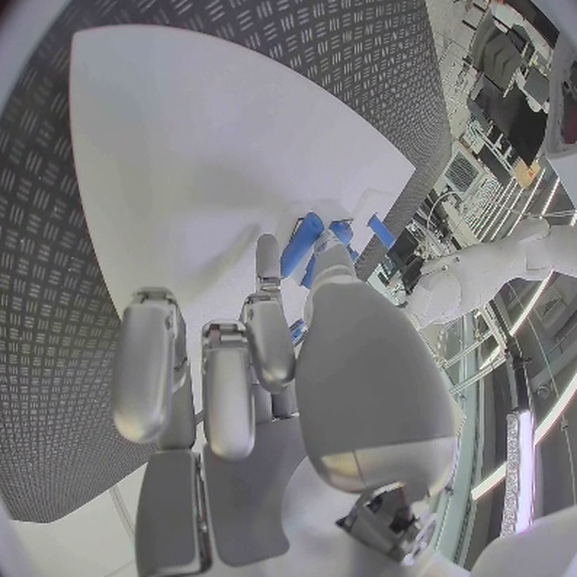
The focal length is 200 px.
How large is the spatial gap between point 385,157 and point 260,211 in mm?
155

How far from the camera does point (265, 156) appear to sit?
95 millimetres

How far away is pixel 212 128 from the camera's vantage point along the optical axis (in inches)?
2.72

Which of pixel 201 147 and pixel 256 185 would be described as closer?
pixel 201 147

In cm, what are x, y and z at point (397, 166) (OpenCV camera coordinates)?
(13.9, -13.0, 21.1)

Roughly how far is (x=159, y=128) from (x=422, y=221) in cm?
86.6

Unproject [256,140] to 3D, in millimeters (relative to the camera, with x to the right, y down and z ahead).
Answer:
(-17, -59, 86)

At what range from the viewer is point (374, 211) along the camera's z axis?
0.833 feet

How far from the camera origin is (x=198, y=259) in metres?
0.108

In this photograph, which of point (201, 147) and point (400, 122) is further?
point (400, 122)

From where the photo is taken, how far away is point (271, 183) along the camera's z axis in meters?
0.110

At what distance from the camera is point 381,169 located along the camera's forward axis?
0.617ft

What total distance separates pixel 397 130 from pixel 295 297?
0.635 feet

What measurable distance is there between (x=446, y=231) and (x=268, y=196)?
790 millimetres

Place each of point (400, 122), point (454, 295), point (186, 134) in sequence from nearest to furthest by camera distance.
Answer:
point (186, 134) → point (400, 122) → point (454, 295)

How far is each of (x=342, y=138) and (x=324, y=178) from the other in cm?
2.7

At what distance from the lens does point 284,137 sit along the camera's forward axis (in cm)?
9.5

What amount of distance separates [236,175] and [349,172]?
0.107 m

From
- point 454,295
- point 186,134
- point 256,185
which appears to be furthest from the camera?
point 454,295

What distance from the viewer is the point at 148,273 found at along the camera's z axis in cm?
8.8

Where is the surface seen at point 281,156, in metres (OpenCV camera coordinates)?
(-0.005, -0.060, 0.102)

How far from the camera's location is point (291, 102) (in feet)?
0.270

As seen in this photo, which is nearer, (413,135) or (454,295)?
(413,135)
